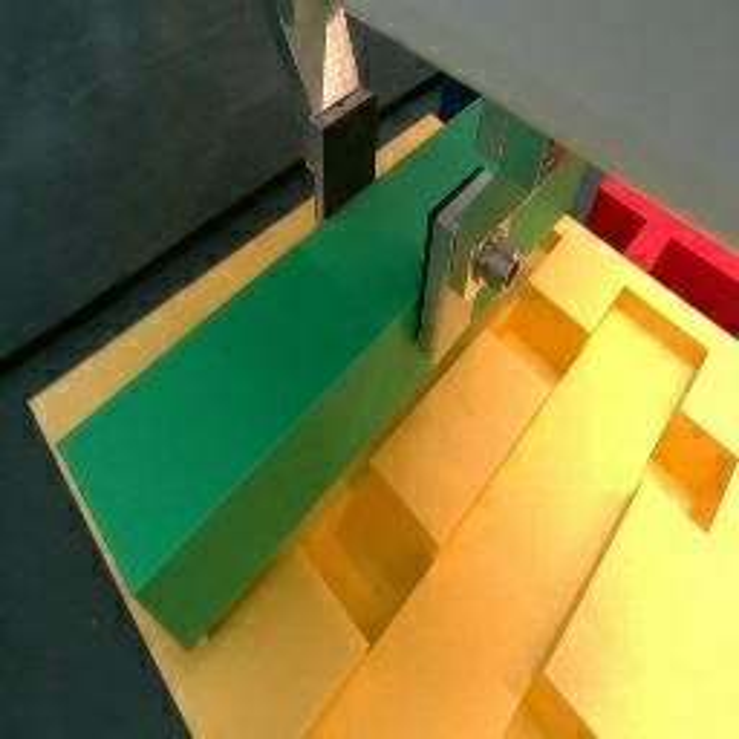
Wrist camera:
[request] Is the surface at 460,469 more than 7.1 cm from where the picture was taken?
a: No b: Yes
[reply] b
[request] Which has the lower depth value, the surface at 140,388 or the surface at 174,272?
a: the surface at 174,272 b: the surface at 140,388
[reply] b
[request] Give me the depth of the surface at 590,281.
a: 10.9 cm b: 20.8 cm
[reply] b
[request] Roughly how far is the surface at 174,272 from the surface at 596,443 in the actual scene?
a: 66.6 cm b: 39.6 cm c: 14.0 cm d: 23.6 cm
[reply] d
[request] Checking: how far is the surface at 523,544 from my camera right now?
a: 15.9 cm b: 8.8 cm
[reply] a
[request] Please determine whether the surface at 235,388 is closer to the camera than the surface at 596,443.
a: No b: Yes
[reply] b
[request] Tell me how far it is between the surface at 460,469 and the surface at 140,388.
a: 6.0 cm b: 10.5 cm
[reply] b
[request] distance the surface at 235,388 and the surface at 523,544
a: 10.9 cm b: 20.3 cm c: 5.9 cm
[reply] a
